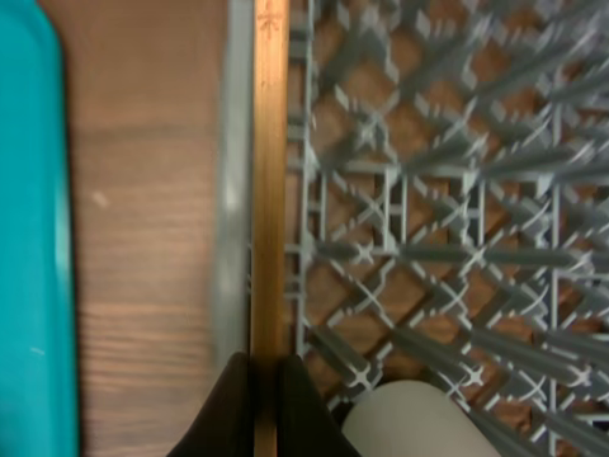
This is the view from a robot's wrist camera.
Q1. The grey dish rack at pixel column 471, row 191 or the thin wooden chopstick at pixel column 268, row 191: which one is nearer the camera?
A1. The thin wooden chopstick.

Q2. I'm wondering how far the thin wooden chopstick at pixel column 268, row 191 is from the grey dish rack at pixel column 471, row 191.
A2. 23.0 centimeters

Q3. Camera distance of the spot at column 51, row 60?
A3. Estimated at 22.8 centimeters.

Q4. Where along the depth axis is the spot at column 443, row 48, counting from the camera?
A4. About 28.3 centimeters.

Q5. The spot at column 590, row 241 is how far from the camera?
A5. 28.8 centimeters.

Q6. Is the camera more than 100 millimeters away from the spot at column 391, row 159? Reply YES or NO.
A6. YES

